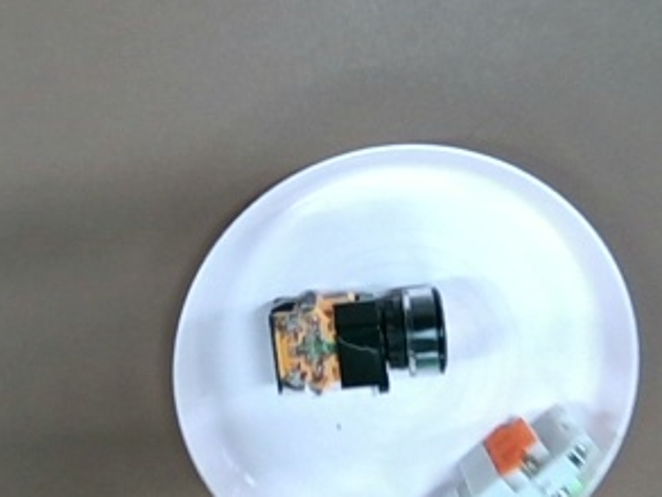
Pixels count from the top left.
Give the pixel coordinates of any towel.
This photo doesn't show any towel.

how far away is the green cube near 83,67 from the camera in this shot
The camera can't see the green cube from here.

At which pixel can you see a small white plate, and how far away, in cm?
493,247, 35.8 centimetres

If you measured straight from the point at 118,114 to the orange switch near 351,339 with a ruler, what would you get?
About 12.7 centimetres.

